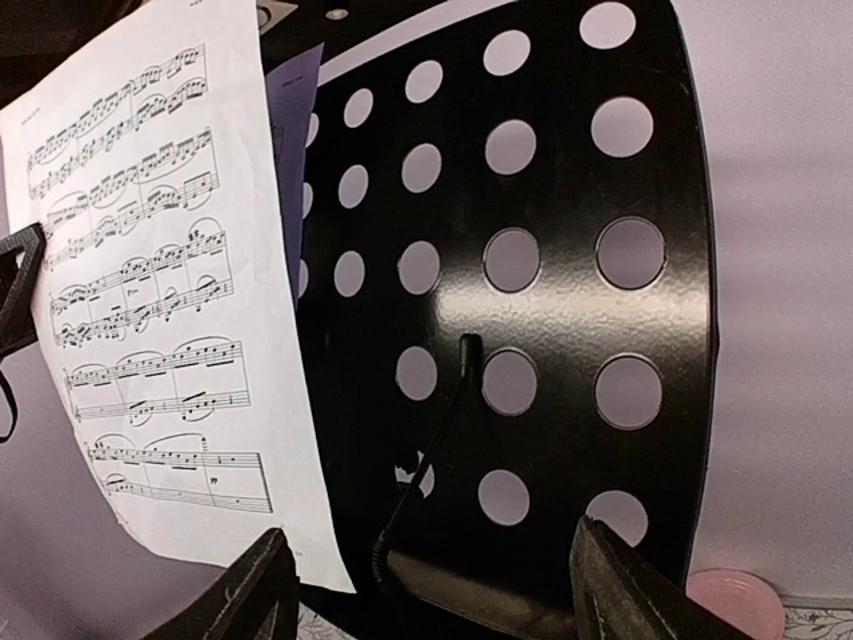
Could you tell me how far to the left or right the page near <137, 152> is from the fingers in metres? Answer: 0.141m left.
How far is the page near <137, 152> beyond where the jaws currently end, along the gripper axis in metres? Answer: 0.134m.
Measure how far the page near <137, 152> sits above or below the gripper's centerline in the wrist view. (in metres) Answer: 0.083m up.
